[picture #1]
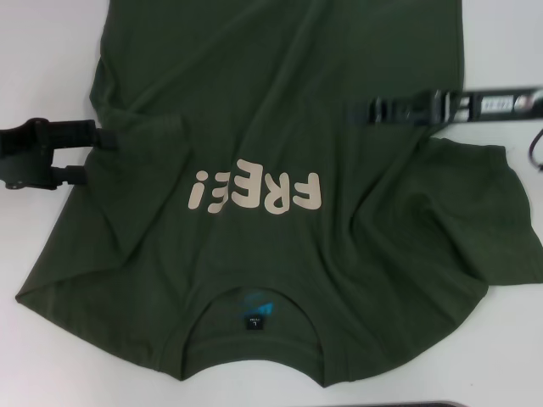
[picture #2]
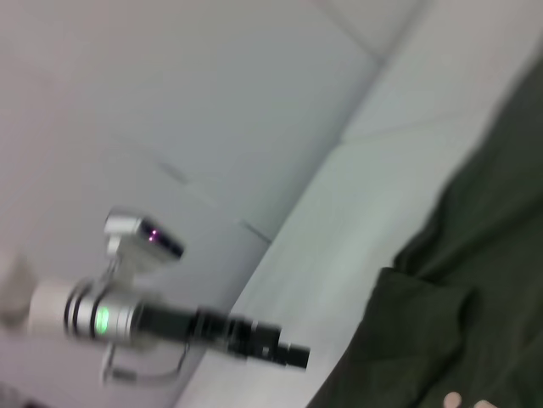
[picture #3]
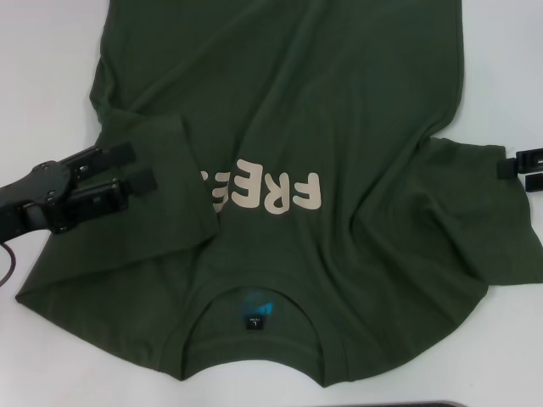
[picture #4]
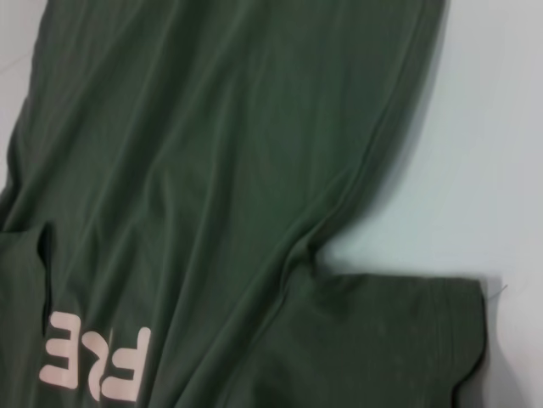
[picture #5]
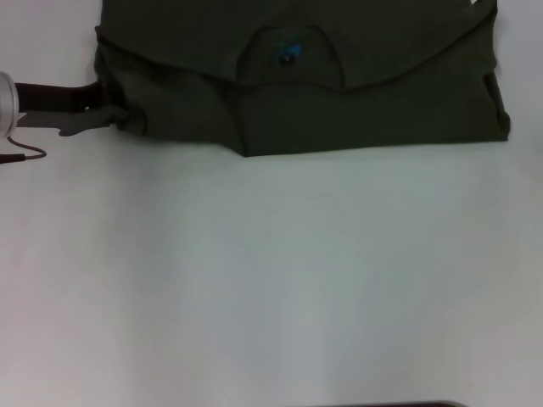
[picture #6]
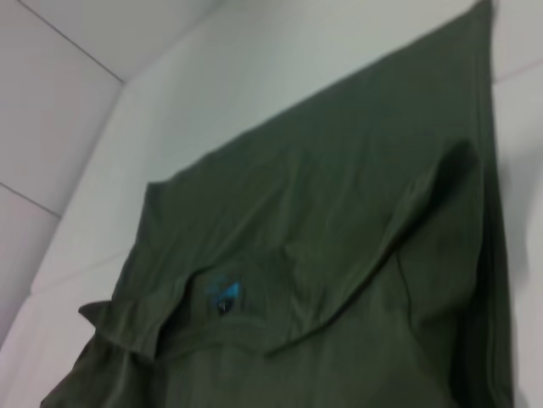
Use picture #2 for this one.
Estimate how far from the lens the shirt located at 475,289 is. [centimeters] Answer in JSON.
{"result_cm": 41.4}

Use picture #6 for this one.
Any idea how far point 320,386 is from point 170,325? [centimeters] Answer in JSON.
{"result_cm": 22.6}

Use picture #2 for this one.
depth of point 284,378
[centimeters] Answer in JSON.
{"result_cm": 57.9}

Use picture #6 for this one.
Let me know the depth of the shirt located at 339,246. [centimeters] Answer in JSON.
{"result_cm": 41.5}

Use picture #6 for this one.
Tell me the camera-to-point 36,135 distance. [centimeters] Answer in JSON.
{"result_cm": 110.4}

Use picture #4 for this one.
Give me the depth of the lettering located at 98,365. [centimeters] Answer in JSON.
{"result_cm": 36.5}

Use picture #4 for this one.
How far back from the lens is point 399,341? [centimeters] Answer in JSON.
{"result_cm": 23.1}

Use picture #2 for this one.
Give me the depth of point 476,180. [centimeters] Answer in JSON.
{"result_cm": 50.6}

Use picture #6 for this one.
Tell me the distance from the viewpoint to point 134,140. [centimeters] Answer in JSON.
{"result_cm": 99.9}

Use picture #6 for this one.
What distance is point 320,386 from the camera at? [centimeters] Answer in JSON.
{"result_cm": 35.3}

